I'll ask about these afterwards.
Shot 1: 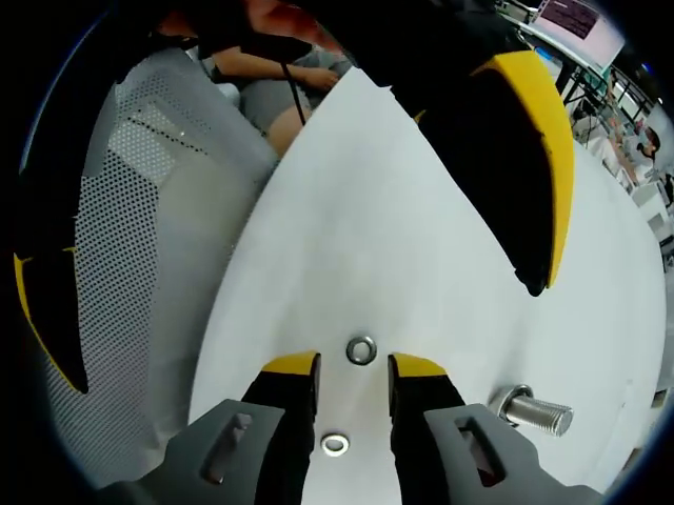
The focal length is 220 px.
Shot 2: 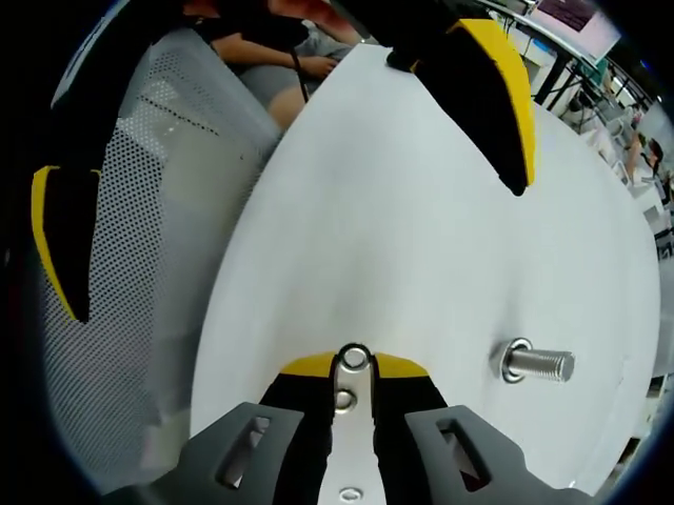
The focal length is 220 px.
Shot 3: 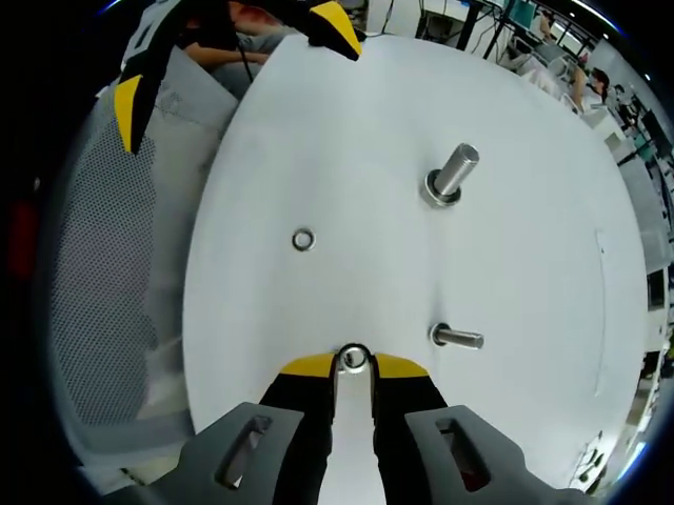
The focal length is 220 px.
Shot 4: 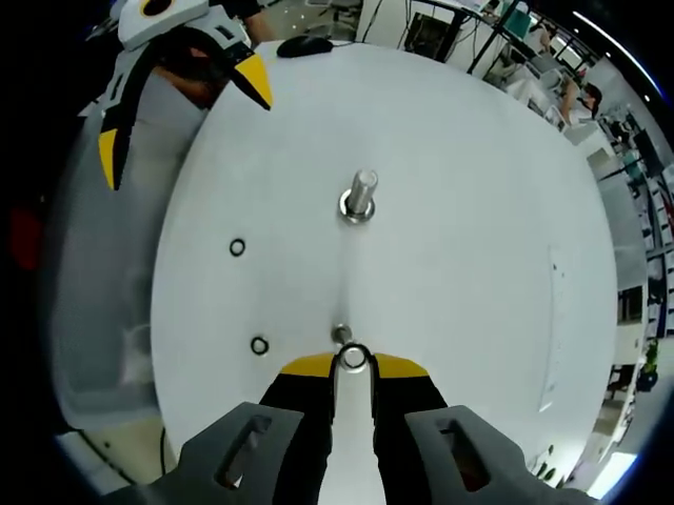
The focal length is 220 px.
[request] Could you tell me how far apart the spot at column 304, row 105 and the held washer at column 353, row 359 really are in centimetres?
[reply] About 30.8 centimeters.
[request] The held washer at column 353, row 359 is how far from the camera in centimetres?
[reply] That's 12.4 centimeters.
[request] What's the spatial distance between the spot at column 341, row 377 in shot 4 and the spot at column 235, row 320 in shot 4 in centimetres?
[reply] Around 11.6 centimeters, point to point.
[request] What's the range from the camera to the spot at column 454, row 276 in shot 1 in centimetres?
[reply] Close to 14.1 centimeters.
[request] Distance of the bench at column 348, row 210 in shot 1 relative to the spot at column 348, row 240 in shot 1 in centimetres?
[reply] That's roughly 2.4 centimeters.
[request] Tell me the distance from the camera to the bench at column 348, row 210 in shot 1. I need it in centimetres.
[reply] That's 16.2 centimeters.
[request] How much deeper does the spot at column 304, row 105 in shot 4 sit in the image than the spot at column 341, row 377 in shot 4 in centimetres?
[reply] It's 6.4 centimeters farther away.
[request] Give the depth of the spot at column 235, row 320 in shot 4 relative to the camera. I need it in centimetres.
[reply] 19.2 centimeters, roughly.
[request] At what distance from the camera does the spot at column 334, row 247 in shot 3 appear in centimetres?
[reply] 17.5 centimeters.
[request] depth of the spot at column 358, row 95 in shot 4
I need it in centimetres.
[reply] The camera is 27.1 centimeters from the spot at column 358, row 95 in shot 4.
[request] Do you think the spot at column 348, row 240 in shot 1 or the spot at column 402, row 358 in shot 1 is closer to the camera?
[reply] Should be the spot at column 402, row 358 in shot 1.
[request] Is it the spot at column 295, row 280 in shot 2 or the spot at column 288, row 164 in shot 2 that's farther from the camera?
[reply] I'd go with the spot at column 288, row 164 in shot 2.
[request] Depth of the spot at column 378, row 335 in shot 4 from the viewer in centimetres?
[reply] That's 20.4 centimeters.
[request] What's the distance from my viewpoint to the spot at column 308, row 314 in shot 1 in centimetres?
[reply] It's 13.9 centimeters away.
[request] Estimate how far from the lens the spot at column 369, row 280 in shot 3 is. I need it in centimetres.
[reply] Estimated at 16.9 centimeters.
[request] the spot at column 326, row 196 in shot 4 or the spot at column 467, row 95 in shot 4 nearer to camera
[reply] Looks like the spot at column 326, row 196 in shot 4.
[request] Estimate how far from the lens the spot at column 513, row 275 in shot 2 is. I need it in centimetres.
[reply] The spot at column 513, row 275 in shot 2 sits about 14.2 centimeters away.
